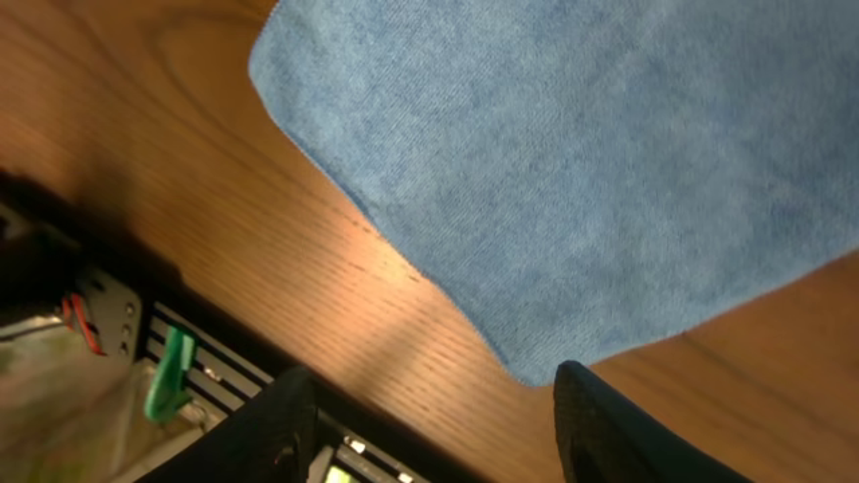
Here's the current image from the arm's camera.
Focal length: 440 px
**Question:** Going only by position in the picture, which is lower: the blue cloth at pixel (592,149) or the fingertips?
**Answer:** the fingertips

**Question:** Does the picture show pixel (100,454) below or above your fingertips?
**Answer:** below

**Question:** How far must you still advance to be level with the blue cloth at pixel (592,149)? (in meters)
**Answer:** approximately 0.138 meters

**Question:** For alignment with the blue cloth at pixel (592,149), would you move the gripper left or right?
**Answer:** right

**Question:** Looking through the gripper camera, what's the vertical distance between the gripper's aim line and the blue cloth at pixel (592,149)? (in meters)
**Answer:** 0.024 meters up

